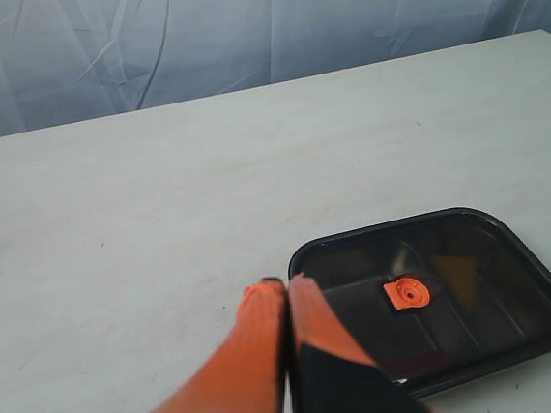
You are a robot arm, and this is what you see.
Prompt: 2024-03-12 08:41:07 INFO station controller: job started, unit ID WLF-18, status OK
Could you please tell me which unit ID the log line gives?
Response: WLF-18

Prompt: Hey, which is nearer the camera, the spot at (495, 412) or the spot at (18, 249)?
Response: The spot at (495, 412)

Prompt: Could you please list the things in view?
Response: Gripper fingers, black tray, small orange part, pale tabletop, grey sheeting

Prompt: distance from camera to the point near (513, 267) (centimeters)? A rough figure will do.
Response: 44 centimetres

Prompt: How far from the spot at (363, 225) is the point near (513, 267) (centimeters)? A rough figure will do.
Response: 16 centimetres

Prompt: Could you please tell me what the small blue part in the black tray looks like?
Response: It's actually orange, with a round, ringed end.

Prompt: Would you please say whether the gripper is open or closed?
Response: The gripper looks closed, or very nearly so, with its fingertips close together.

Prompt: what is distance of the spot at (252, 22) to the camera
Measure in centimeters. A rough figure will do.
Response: 75 centimetres

